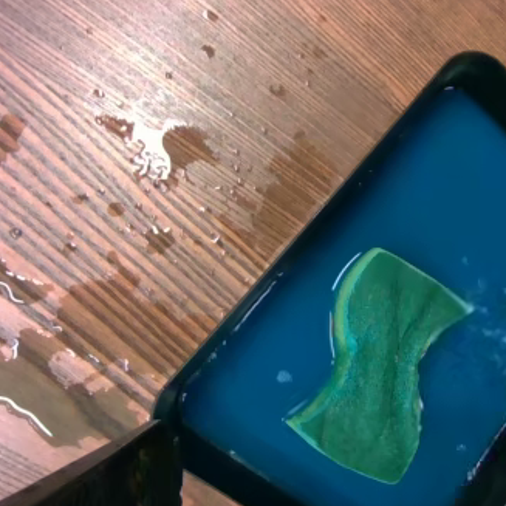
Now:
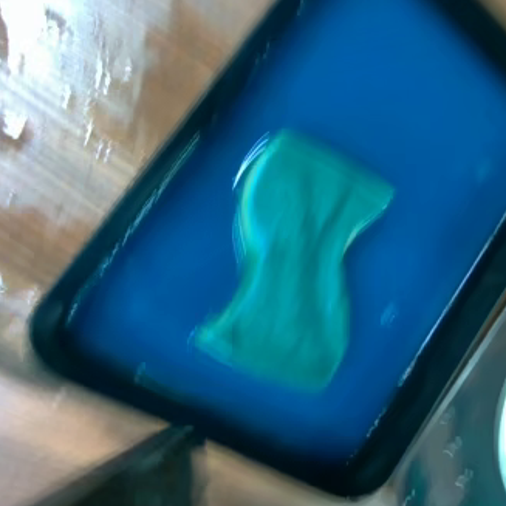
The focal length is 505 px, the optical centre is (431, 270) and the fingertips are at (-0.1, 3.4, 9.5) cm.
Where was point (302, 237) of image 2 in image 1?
[388, 339]
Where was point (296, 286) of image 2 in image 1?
[378, 384]
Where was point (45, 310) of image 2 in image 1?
[163, 393]
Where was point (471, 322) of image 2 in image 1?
out of view
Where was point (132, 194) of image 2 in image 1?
[250, 293]
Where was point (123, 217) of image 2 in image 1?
[238, 313]
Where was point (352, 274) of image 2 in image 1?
[428, 377]
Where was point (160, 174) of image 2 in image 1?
[272, 276]
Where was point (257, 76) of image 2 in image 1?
[361, 196]
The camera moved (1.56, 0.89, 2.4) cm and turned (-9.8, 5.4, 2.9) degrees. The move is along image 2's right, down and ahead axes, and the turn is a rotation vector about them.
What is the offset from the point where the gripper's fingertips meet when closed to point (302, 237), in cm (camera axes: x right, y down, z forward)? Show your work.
Same point in image 1: (388, 339)
Lens distortion: small
Corrected for the turn = (388, 339) rotated by (9.8, -5.4, -2.9) degrees = (341, 256)
Disparity in x = 341 - 302 = 39 px
Pixels from centre = 341 - 431 = -90 px
Depth = (focal length * move right - pixels from centre * move ahead) / disparity = (505 * 1.56 - (-90) * 2.4) / 39 = (787.8 - (-216)) / 39 = 1003.8 / 39 = 25.7 cm
Right of the camera = (x - centre x) * depth / focal length = (302 - 431) * 25.7 / 505 = -6.6 cm
Down from the camera = (y - centre y) * depth / focal length = (237 - 270) * 25.7 / 505 = -1.7 cm
From the fingertips = (right, down, depth) - fingertips = (-6.6, -1.7, 25.7) - (-0.1, 3.4, 9.5) = (-6.5, -5.1, 16.2) cm
Would closing now pinch that exact spot? no
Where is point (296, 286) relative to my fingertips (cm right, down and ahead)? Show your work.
Same point in image 1: (378, 384)
Lens distortion: small
Corrected for the turn = (378, 384) rotated by (9.8, -5.4, -2.9) degrees = (335, 300)
Disparity in x = 335 - 296 = 39 px
Pixels from centre = 335 - 431 = -96 px
Depth = (focal length * move right - pixels from centre * move ahead) / disparity = (505 * 1.56 - (-96) * 2.4) / 39 = (787.8 - (-230.4)) / 39 = 1018.2 / 39 = 26.1 cm
Right of the camera = (x - centre x) * depth / focal length = (296 - 431) * 26.1 / 505 = -7.0 cm
Down from the camera = (y - centre y) * depth / focal length = (286 - 270) * 26.1 / 505 = 0.8 cm
From the fingertips = (right, down, depth) - fingertips = (-7.0, 0.8, 26.1) - (-0.1, 3.4, 9.5) = (-6.9, -2.6, 16.6) cm
Would closing now pinch that exact spot? no
